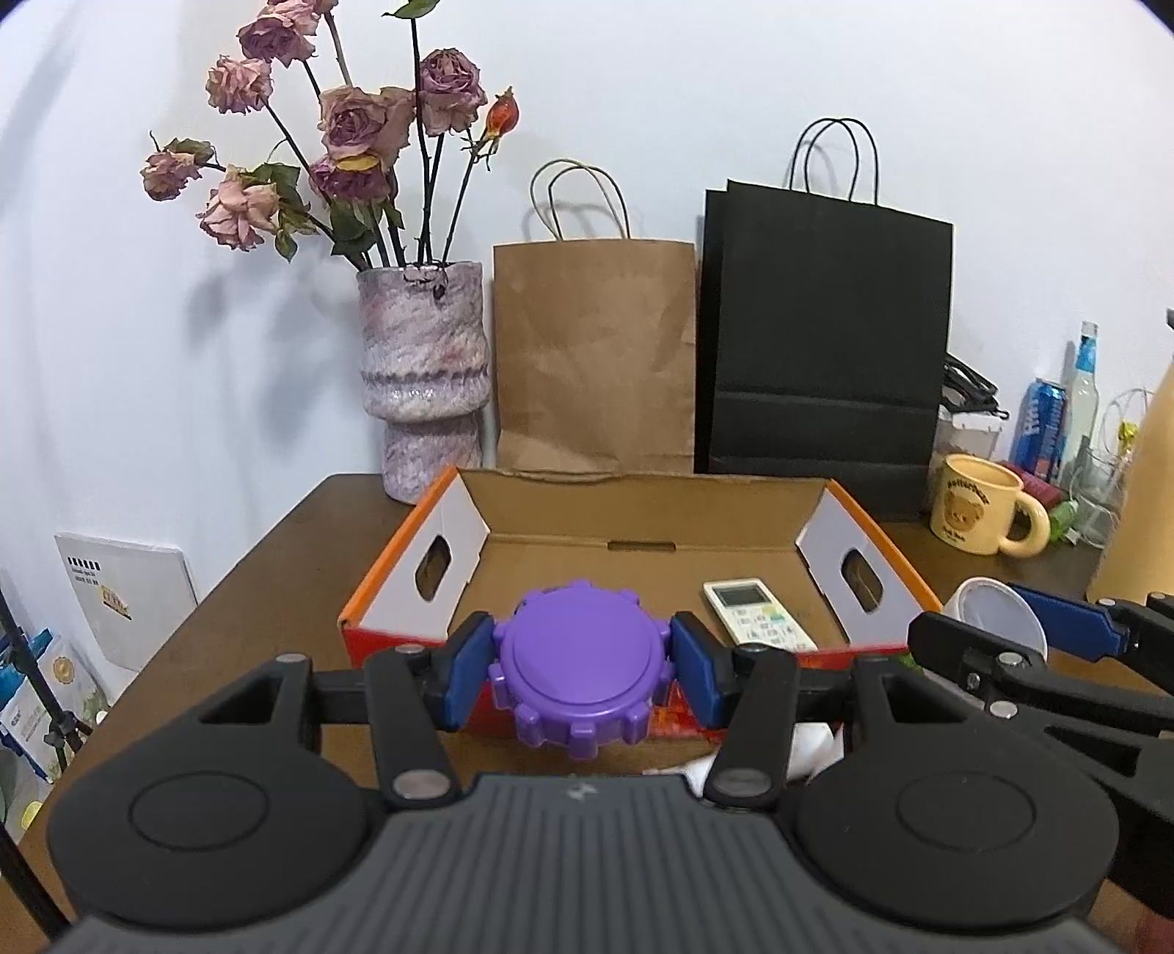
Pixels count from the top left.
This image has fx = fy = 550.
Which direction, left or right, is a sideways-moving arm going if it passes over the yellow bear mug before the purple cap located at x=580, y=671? left
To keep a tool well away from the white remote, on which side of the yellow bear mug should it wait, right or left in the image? right
